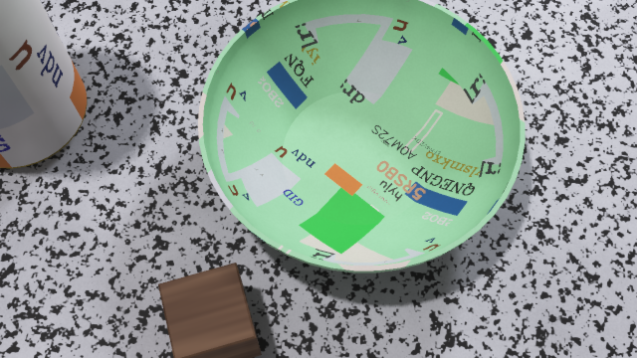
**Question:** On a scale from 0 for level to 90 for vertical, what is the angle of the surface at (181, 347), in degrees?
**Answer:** 0 degrees.

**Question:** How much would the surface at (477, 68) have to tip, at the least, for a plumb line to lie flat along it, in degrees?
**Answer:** 31 degrees.

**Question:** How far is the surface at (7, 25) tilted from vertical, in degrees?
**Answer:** 0 degrees.

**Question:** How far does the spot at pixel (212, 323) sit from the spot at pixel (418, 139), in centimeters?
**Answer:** 10.9 cm.

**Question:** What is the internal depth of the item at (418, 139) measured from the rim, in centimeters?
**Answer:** 3.0 cm.

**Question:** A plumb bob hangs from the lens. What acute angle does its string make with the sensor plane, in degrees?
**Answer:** 65 degrees.

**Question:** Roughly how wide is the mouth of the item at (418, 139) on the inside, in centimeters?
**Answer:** 11.0 cm.

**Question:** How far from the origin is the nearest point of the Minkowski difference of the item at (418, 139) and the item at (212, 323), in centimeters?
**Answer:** 1.1 cm.

